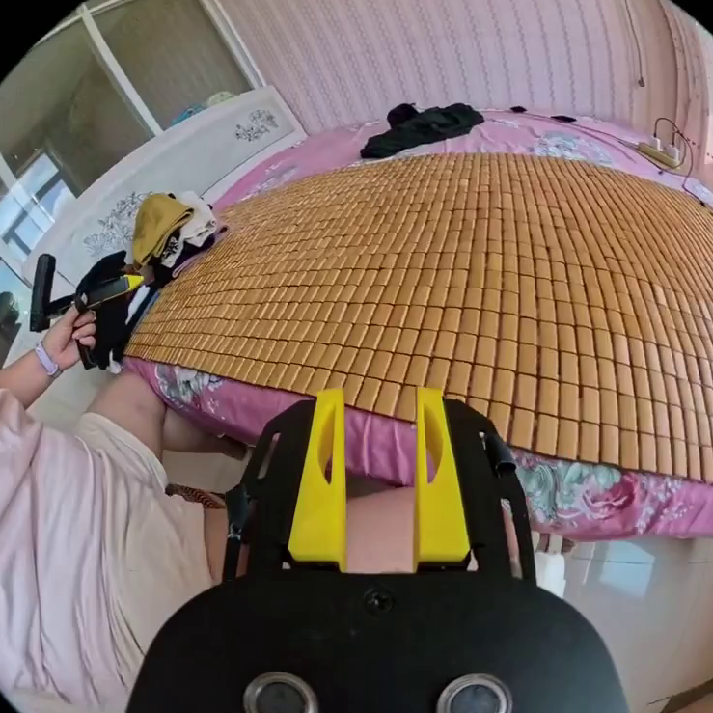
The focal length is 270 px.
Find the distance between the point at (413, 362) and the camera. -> 26.8 cm
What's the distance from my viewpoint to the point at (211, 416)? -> 38.7 cm
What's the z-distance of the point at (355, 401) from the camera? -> 26.4 cm
